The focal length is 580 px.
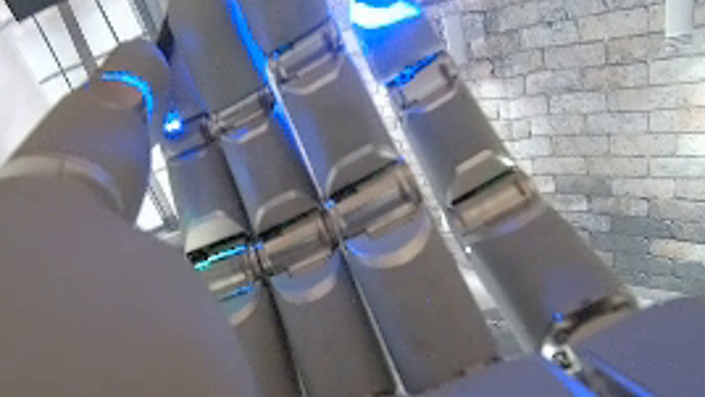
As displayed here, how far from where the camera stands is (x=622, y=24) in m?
0.46

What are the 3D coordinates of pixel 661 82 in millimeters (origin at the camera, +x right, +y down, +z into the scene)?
(202, -70, 476)

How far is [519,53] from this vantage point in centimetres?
47.8

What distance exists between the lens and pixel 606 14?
0.46m

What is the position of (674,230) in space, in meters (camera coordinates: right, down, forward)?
(0.240, 0.027, 0.534)

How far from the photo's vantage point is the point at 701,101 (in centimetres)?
47.9

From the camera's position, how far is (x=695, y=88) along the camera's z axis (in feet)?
1.56

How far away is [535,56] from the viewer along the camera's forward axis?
0.48 metres

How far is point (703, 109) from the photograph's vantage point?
48.1cm

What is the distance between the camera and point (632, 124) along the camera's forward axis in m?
0.49

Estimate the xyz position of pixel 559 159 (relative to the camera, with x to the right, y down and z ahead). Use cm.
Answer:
(15.3, -2.5, 51.7)

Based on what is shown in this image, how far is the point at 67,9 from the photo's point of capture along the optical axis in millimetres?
512
